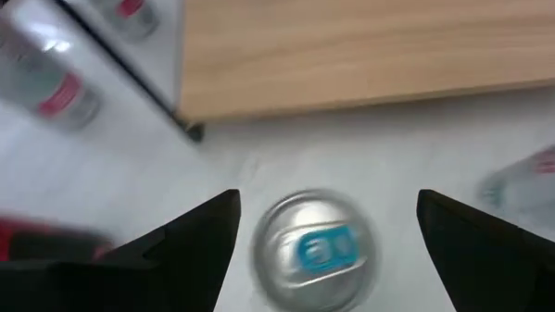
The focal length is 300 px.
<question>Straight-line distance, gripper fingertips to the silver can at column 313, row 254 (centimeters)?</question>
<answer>15.5 cm in a straight line.</answer>
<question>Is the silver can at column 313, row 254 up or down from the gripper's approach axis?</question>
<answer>You'd move down.</answer>
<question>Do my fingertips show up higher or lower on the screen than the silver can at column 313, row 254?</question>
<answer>The fingertips are higher in the 2D image.</answer>
